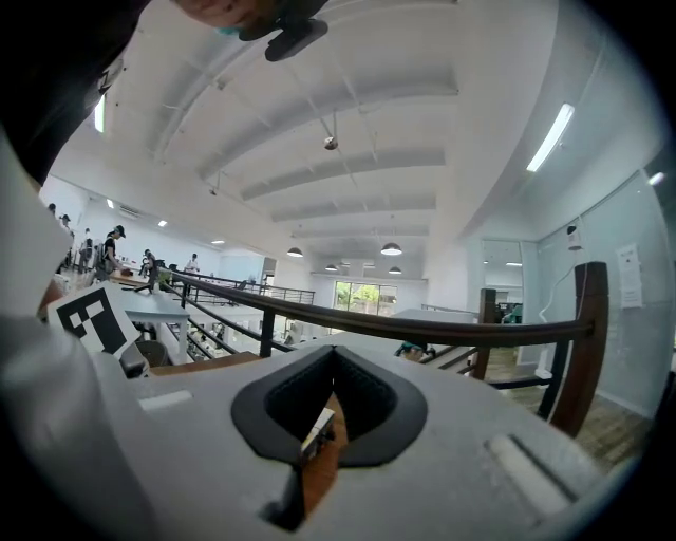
The point at 356,120 closer than the point at 231,150?
(A) No
(B) Yes
-> B
Based on this photo, what's the distance between the point at 356,120 and the point at 192,203?
(A) 22 feet
(B) 14 feet
-> B
Let me know whether the point at 284,248 is farther from the camera than 40 feet.
(A) No
(B) Yes
-> A
Ranking the point at 349,303 and the point at 311,143 by distance from the camera, which comes out farther?
(A) the point at 311,143
(B) the point at 349,303
-> B
Depth to the point at 406,225, please.
(A) 31 feet
(B) 16 feet
-> B
What's the camera depth reading for the point at 192,203?
(A) 1 foot
(B) 11 feet
(C) 2 feet
(D) 5 feet
-> B
Straight-line distance, the point at 284,248 to the point at 311,143?
(A) 7 feet
(B) 13 feet
-> B
